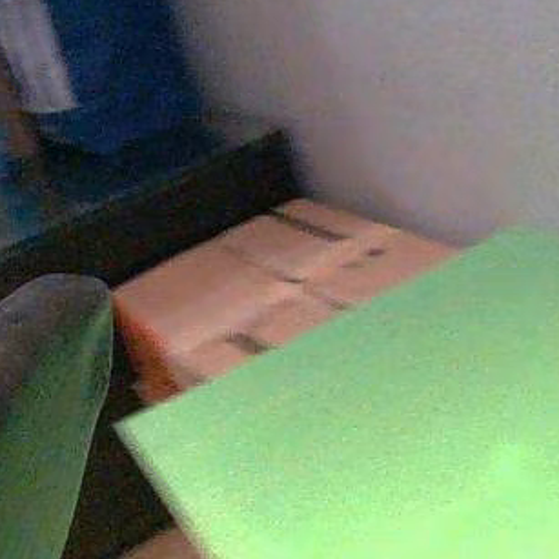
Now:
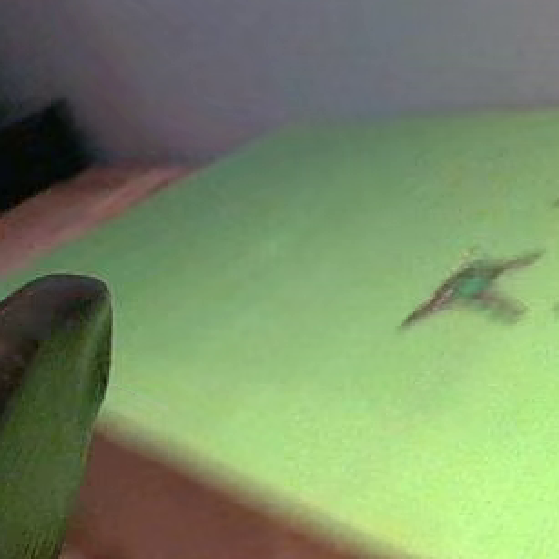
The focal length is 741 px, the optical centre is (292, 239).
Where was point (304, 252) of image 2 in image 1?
[537, 496]
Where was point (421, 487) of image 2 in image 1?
out of view
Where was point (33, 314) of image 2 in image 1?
on the gripper
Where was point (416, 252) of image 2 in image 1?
out of view
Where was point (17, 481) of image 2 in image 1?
on the gripper
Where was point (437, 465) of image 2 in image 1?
out of view
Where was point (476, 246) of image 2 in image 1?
out of view
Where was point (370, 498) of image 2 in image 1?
out of view
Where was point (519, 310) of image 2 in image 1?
out of view
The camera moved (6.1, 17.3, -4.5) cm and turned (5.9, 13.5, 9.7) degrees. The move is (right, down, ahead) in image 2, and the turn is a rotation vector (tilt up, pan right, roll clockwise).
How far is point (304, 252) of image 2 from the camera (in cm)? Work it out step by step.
Match in image 1: (537, 496)
Lens distortion: small
With the camera's turn undone = (537, 496) rotated by (-5.9, -13.5, -9.7) degrees = (405, 537)
Disparity in y = 537 - 252 = 285 px
Pixels from centre = 537 - 239 = 298 px
Depth = (focal length * move down - pixels from centre * move ahead) / disparity = (741 * 17.3 - 298 * (-4.5)) / 285 = (12819.3 - (-1341)) / 285 = 14160.3 / 285 = 49.7 cm
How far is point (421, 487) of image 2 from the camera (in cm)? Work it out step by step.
Match in image 1: out of view, so can't triangulate
Depth ~ 27.2 cm
